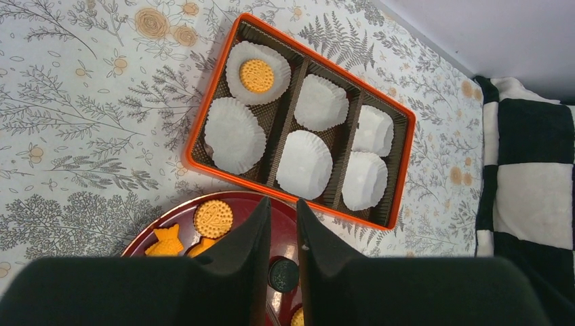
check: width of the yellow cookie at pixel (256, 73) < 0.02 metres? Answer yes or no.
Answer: no
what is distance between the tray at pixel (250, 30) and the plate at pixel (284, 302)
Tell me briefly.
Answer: Somewhere around 0.373 metres.
